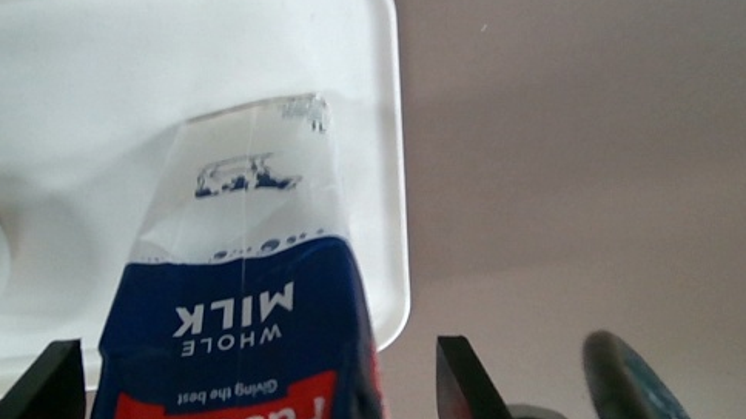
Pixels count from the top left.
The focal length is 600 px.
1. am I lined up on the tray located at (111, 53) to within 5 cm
no
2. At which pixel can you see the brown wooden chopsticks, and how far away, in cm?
I don't see any brown wooden chopsticks in this image.
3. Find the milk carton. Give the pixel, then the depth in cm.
(242, 359), 13.5 cm
